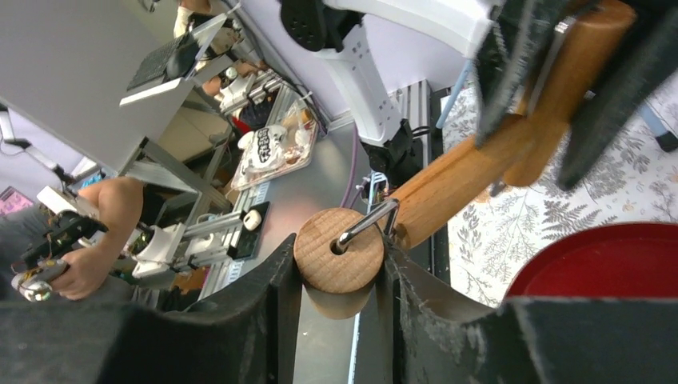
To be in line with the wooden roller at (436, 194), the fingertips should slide 4.0 cm to the right.
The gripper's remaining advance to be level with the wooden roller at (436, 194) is 1.0 cm.
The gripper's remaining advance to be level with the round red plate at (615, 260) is 12.6 cm.
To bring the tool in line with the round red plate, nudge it right.
